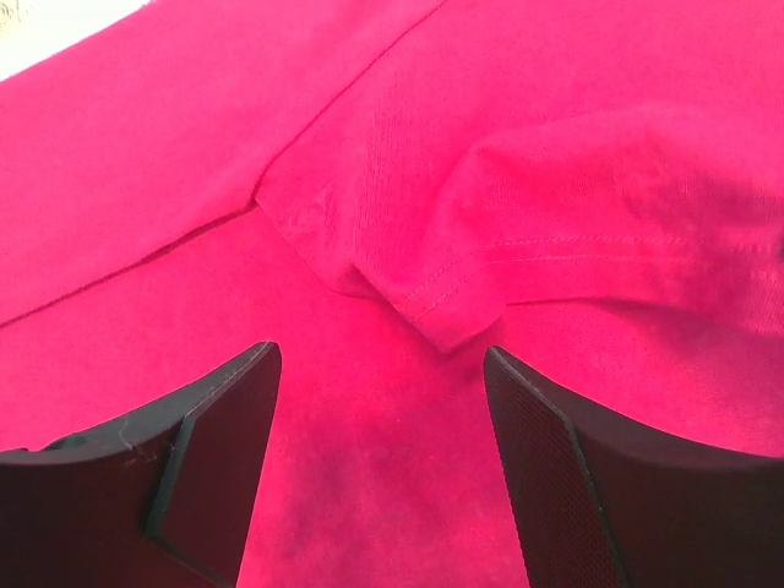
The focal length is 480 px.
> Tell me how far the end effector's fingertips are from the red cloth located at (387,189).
2.4 inches
